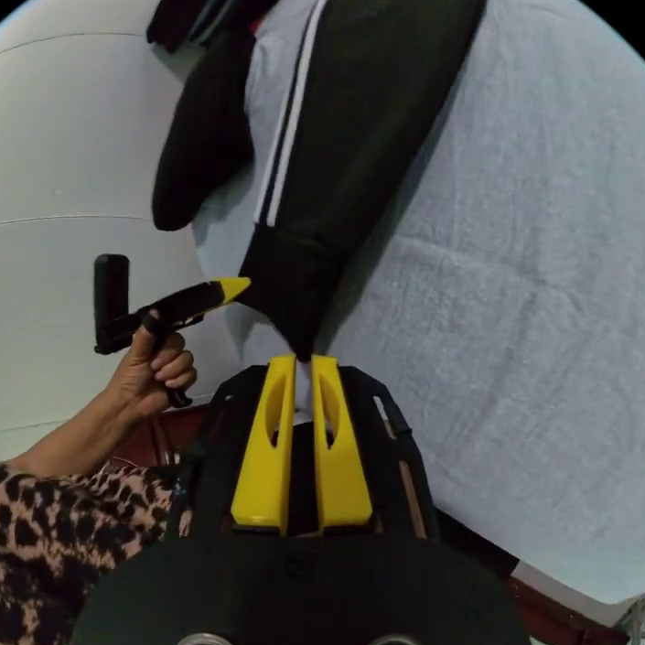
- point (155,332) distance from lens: 19 cm
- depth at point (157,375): 21 cm
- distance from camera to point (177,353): 22 cm
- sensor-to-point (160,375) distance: 21 cm
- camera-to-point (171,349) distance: 21 cm
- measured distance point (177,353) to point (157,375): 3 cm
